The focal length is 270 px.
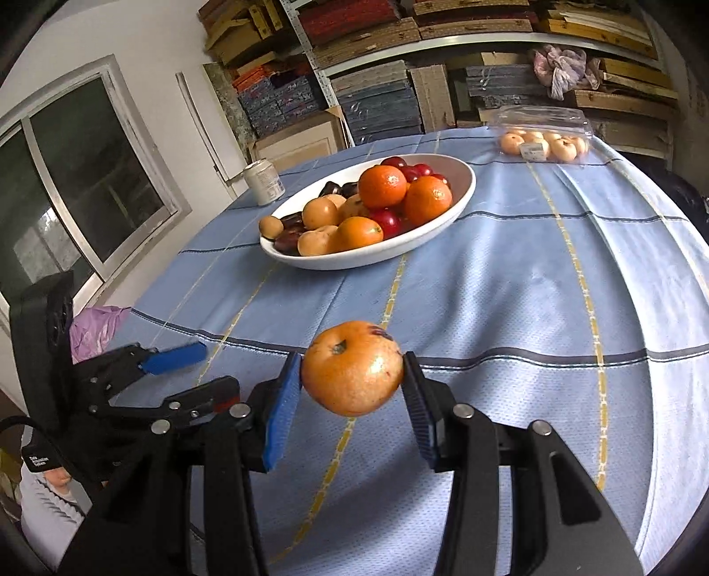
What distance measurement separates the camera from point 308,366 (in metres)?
0.11

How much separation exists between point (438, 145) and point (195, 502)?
608mm

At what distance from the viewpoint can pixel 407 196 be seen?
224 millimetres

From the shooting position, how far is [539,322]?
0.473ft

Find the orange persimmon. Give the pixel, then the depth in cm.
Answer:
(353, 368), 10.2 cm

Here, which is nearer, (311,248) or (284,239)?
(311,248)

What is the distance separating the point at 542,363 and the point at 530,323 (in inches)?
1.17

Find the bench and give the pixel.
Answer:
(510, 284)

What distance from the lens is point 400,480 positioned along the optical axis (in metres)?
0.11

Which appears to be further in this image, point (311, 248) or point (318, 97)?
point (318, 97)

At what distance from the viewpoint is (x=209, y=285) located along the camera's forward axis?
34.6cm

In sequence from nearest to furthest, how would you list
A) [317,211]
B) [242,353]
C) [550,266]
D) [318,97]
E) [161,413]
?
[161,413] < [550,266] < [242,353] < [317,211] < [318,97]

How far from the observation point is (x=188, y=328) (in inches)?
11.34

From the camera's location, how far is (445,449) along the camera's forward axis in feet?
0.21

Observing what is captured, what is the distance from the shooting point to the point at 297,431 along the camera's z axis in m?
0.15

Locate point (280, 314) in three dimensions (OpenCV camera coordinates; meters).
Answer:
(-0.064, 0.021, 0.243)

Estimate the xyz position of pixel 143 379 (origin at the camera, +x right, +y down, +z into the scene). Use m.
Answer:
(-0.248, 0.105, 0.246)

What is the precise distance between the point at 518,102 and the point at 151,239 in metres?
1.88

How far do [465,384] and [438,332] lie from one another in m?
0.04
